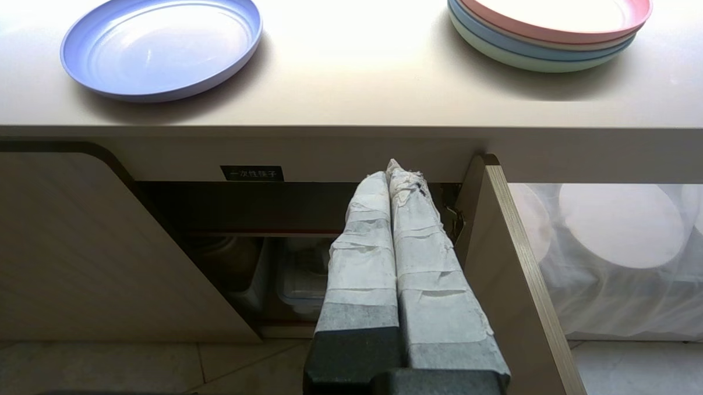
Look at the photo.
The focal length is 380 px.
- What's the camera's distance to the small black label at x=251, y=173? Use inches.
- Looks like 16.1 in.
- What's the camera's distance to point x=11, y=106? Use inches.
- Looks like 13.7 in.
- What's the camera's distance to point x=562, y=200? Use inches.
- Looks like 30.1 in.
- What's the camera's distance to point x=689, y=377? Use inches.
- Looks like 39.6 in.
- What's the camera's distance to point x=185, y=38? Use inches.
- Looks like 15.9 in.
